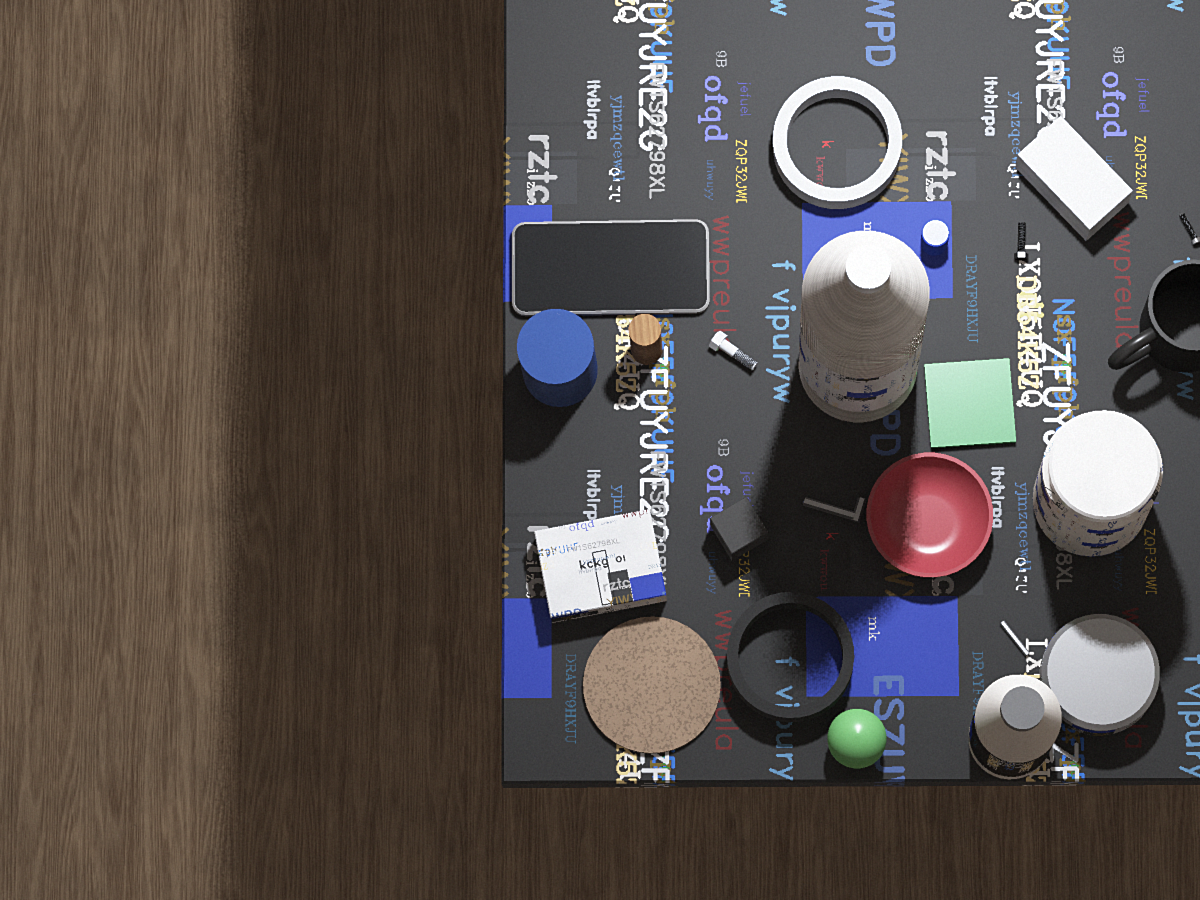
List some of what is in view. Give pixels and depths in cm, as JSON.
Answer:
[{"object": "bolt", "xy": [731, 350], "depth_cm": 332.0}, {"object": "can", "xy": [1101, 673], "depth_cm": 324.0}]

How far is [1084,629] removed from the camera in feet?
10.65

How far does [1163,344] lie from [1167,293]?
0.251ft

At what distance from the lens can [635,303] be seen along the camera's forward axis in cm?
333.1

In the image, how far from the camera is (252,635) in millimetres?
4044

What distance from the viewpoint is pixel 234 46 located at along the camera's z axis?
4.15 metres

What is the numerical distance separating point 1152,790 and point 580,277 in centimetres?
93.0

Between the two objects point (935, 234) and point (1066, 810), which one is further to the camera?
point (1066, 810)

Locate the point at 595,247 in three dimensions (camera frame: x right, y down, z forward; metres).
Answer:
(-0.003, -0.150, 3.341)

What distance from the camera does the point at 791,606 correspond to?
3.28 m

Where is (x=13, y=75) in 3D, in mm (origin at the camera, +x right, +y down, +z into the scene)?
(-541, -345, 4152)

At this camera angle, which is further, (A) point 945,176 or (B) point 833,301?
(A) point 945,176

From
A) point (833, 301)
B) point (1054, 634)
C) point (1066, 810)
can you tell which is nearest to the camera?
point (833, 301)

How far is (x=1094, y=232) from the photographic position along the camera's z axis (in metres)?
3.33

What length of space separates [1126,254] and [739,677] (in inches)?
16.92

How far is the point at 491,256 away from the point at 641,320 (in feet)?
2.79

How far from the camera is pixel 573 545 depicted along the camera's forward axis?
10.757 feet

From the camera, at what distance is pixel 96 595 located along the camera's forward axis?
4056mm
